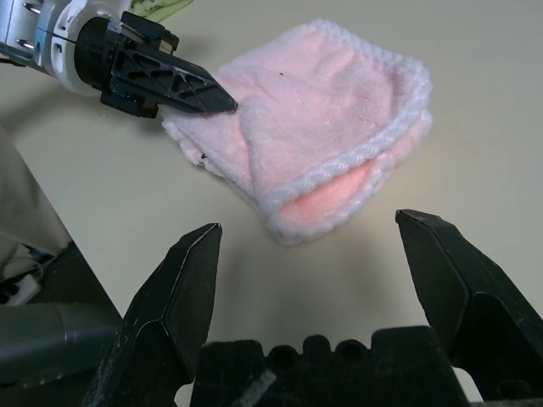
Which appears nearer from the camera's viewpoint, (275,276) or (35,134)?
(275,276)

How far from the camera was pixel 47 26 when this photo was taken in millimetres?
203

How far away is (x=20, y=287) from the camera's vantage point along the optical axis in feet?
3.36

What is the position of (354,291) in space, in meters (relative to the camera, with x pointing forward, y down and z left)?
(0.172, 0.045, -0.045)

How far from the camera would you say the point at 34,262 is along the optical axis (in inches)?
42.27

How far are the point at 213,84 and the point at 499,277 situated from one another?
18.9 centimetres

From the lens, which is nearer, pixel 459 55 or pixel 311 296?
pixel 311 296

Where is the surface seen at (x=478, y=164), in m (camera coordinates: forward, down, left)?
(0.212, -0.025, -0.135)

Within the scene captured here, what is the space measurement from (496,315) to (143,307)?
8.1cm

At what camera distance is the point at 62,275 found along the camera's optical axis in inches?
40.66

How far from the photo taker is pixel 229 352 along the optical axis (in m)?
0.07

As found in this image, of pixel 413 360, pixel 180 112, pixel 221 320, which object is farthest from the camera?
pixel 180 112

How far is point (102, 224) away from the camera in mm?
212

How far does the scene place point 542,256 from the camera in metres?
0.17

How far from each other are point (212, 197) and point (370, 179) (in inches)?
3.86

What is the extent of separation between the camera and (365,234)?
7.51 inches

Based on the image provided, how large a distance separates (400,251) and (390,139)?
62 millimetres

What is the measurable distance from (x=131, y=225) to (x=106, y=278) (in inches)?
1.39

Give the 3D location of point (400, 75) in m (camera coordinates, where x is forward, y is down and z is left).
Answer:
(0.195, -0.076, -0.079)

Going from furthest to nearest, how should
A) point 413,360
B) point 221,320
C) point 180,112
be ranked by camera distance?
point 180,112 → point 221,320 → point 413,360

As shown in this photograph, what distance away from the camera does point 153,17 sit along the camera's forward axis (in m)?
0.37

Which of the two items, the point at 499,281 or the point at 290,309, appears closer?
the point at 499,281

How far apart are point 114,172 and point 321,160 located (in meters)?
0.15
